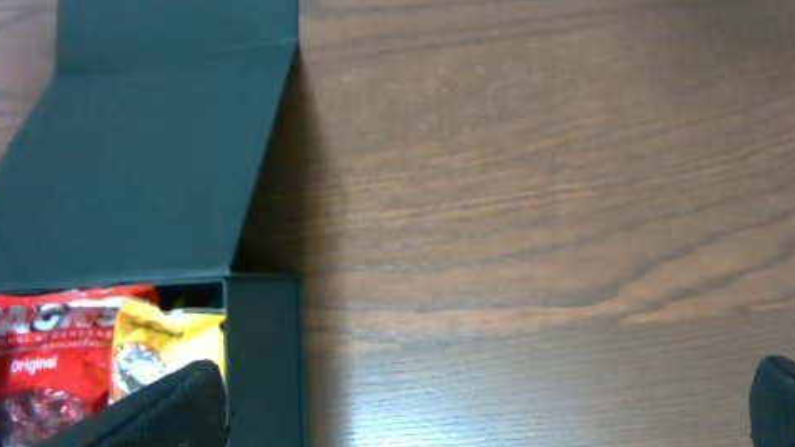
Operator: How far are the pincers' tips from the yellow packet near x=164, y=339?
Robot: It's 26.1 centimetres.
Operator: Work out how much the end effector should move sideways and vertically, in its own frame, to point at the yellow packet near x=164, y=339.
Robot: Move 17.1 centimetres to the left and 11.6 centimetres down.
